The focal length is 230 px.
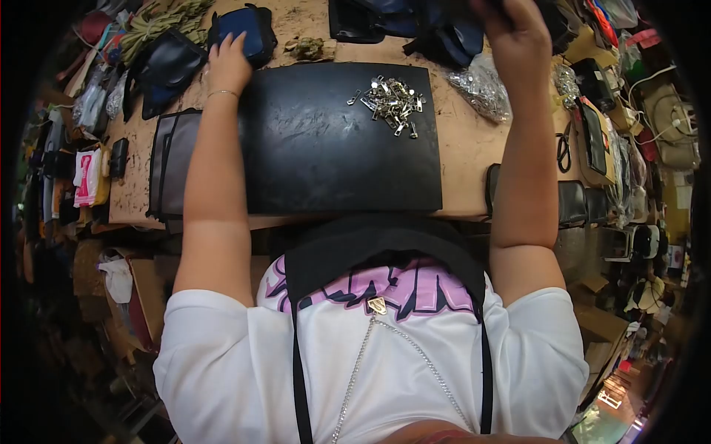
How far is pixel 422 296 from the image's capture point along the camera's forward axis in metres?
0.215

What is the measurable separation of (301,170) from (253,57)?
0.284m

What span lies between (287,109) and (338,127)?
104 mm

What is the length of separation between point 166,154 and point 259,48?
298mm

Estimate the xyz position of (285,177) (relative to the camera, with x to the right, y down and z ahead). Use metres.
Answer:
(-0.131, -0.072, 0.371)

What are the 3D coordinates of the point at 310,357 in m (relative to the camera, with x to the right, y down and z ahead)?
(-0.042, 0.115, 0.161)

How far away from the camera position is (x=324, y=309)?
0.194 metres

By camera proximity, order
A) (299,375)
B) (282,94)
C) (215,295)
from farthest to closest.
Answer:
(282,94), (215,295), (299,375)

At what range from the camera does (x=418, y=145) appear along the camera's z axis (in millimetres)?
387

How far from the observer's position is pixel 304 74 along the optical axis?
1.225 feet

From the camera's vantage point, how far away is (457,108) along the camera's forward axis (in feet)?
1.360

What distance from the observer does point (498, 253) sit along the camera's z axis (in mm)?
285

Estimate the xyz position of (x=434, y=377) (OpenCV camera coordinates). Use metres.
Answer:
(0.065, 0.142, 0.160)

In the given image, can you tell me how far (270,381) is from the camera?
129 mm

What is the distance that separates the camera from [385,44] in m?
0.394

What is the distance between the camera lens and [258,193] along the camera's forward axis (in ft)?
1.212

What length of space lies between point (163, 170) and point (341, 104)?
394 mm

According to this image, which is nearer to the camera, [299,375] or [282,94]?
[299,375]

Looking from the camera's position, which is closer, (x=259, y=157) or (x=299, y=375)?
(x=299, y=375)

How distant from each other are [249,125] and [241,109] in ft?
0.154

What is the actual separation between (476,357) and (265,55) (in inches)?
23.61

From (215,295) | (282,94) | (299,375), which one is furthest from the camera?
(282,94)
